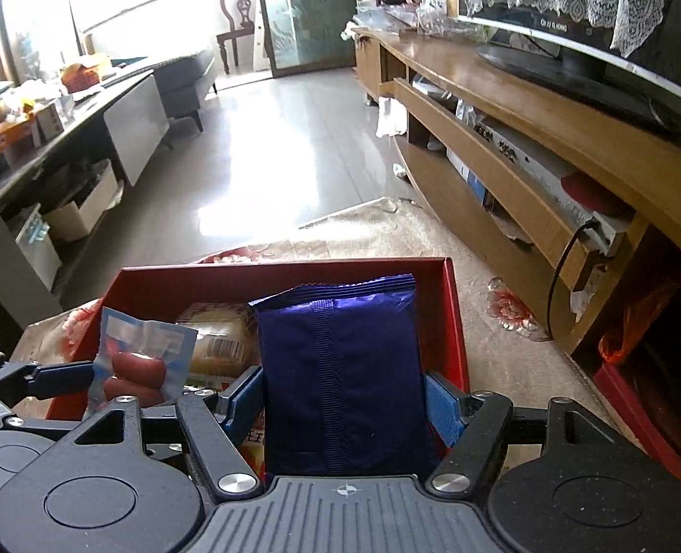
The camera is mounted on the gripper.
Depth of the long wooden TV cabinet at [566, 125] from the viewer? ~32.5 centimeters
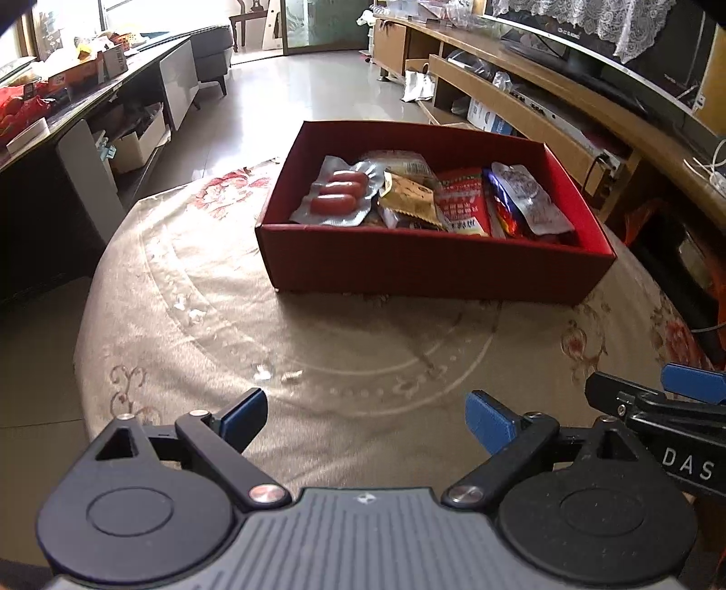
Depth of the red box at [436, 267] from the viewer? ~23.5 centimeters
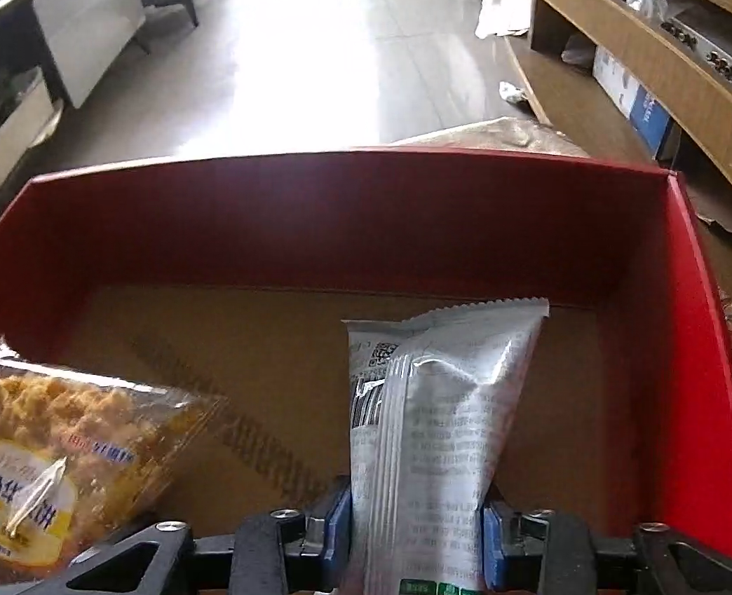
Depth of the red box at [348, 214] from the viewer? ~19.7 centimeters
